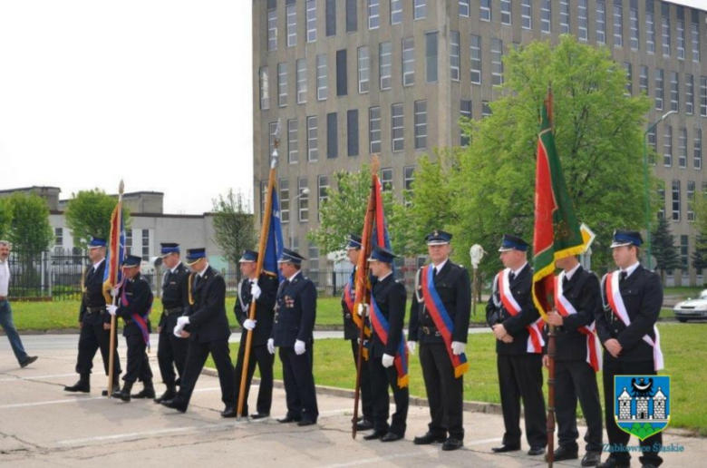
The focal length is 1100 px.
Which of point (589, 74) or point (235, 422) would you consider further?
point (589, 74)

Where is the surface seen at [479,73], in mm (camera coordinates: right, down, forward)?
(7804, -9945, 68375)

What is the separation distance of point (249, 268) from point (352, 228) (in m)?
48.2

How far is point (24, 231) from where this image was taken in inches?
2980

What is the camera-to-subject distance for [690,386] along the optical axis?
48.8ft

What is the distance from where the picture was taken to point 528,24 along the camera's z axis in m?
70.4

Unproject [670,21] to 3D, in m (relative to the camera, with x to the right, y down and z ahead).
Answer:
(23.01, -15.44, 79.88)

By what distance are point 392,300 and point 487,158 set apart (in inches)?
1353

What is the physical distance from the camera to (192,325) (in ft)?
44.3

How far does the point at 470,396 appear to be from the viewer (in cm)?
1412

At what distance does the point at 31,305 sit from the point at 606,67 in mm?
24338

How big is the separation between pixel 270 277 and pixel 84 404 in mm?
3114

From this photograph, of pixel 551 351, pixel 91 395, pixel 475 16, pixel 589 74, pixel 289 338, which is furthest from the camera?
pixel 475 16

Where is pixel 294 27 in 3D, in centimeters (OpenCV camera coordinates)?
(-404, -1405, 7494)

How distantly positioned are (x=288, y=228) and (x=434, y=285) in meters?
66.1

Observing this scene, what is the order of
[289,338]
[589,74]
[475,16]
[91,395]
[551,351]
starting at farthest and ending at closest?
[475,16] → [589,74] → [91,395] → [289,338] → [551,351]

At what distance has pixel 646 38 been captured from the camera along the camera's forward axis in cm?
7775

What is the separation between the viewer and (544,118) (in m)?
8.88

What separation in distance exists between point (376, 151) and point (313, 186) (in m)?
6.53

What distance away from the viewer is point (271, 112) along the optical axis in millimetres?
77000

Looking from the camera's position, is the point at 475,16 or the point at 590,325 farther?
the point at 475,16

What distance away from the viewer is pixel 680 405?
42.8 feet

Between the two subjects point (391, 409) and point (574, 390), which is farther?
point (391, 409)
